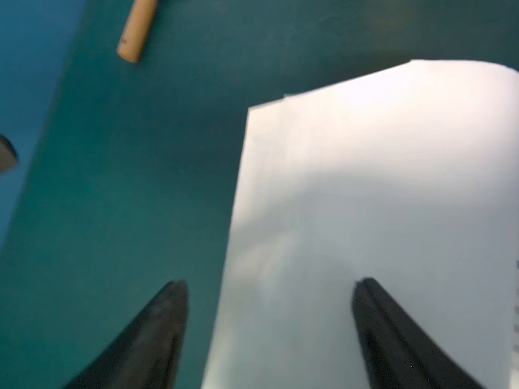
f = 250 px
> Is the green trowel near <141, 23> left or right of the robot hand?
Left!
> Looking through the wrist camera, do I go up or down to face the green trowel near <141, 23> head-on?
Go up.
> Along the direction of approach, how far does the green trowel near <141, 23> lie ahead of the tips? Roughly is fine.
Approx. 28 cm.
